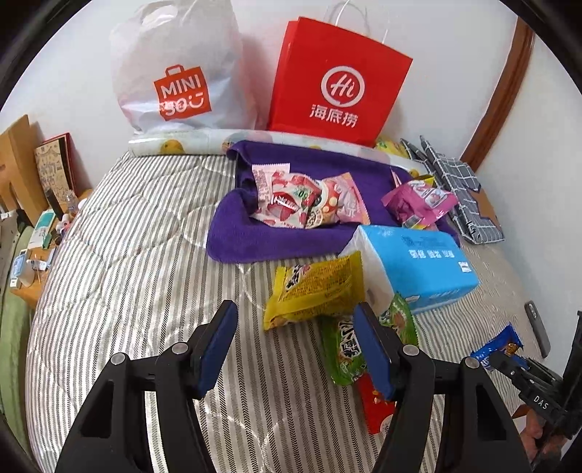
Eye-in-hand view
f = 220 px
Input: How far away does the spot at pixel (113,262) sit from the point where this was shot, in millimeters? A rough figure will do. Reply in plain English.
Output: Depth: 177 millimeters.
Input: From this vantage point, how far off is the yellow snack bag, in millimeters? A rough figure will do. Reply in plain English. Don't guess: give not visible if it isn't shown.
Output: Around 166 millimeters.
Input: How far back from the spot at pixel (410,319) is the magenta bag @ (418,202) along the optical axis, in millimeters? A rough figure will do. Reply in plain English. Don't guess: give not visible if it isn't shown.
Output: The magenta bag @ (418,202) is 107 millimeters farther back.
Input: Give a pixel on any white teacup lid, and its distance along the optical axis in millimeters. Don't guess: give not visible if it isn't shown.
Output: not visible
